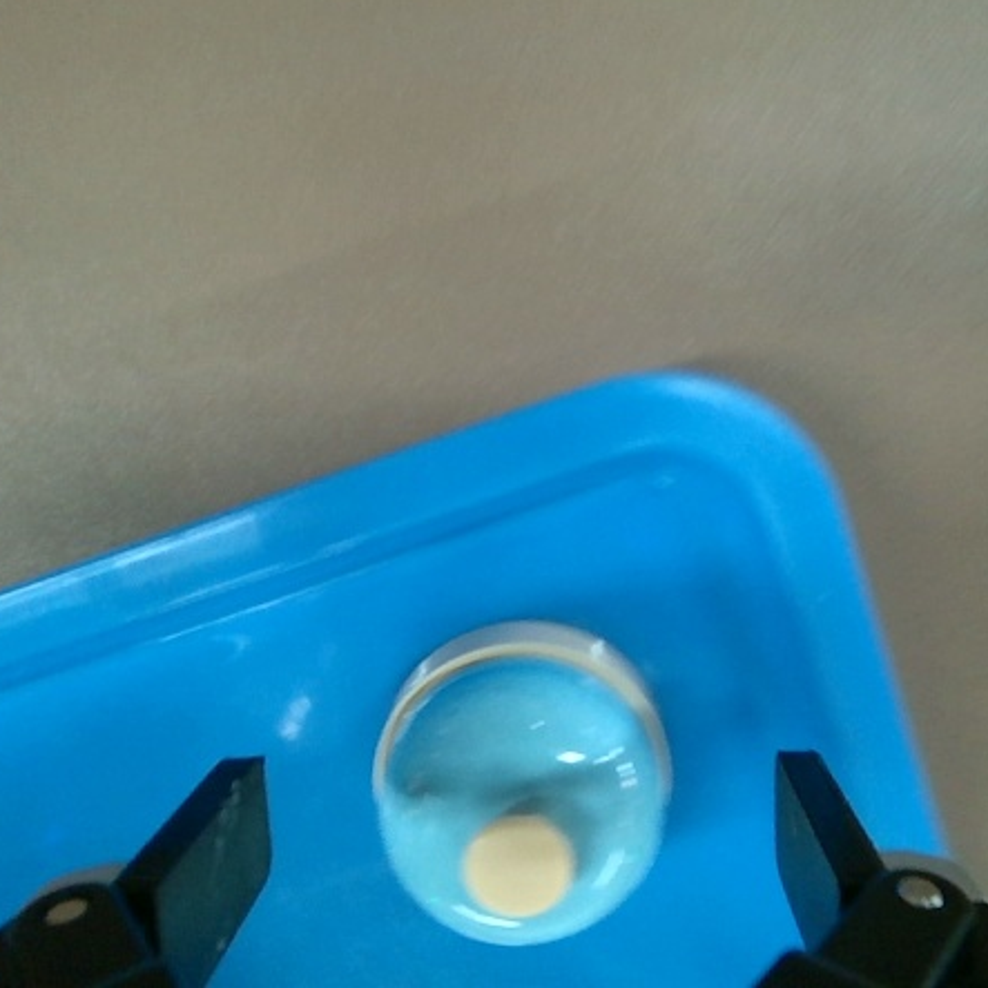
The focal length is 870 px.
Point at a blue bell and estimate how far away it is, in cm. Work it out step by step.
Location: (522, 757)
Endpoints: (492, 625), (555, 940)
Span in the image = sqrt((555 - 492)^2 + (940 - 625)^2) = 321 px
Real span ≈ 6.4 cm
Depth = focal length * real span / span in the image = 870 * 6.4 / 321 = 17.3 cm
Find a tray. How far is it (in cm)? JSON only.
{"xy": [130, 654], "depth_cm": 19.4}
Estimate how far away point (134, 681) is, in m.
0.20
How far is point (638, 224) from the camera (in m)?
0.19
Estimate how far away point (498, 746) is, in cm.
16.3
